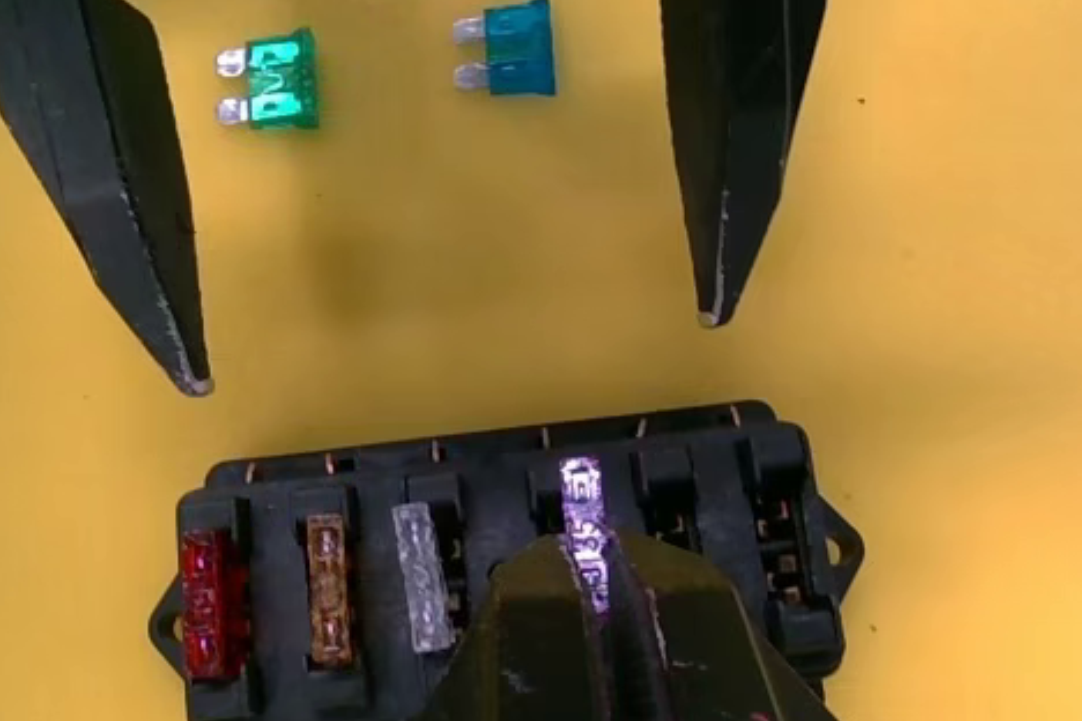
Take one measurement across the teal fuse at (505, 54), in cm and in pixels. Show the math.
Actual span ≈ 1.5 cm
Edge pixels: (505, 8), (505, 93)
Span in the image = 93 - 8 = 85 px
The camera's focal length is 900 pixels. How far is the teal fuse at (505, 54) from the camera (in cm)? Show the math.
Distance from the camera = focal length · actual span / span in the image = 900 · 1.5 / 85 = 15.9 cm
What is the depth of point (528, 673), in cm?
6.9
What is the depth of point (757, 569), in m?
0.130
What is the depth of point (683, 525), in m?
0.134
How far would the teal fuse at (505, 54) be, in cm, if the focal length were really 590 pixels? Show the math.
Distance from the camera = focal length · actual span / span in the image = 590 · 1.5 / 85 = 10.4 cm
